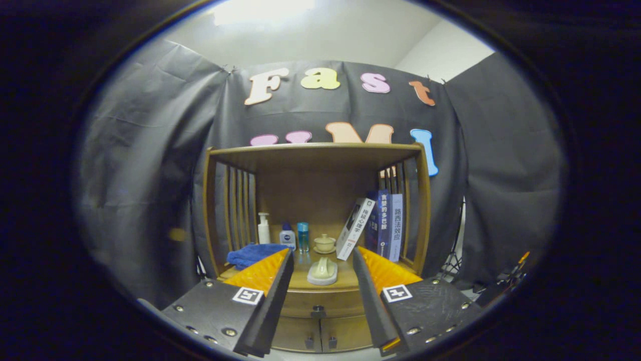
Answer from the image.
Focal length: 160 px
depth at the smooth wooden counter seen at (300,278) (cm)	37.9
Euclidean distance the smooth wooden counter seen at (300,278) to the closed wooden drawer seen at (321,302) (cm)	10.3
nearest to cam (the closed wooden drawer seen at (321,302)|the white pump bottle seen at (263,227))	closed wooden drawer
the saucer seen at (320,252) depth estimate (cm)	56.7
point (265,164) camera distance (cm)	51.0
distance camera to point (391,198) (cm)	46.7
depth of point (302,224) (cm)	58.8
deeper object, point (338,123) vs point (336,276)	point (338,123)
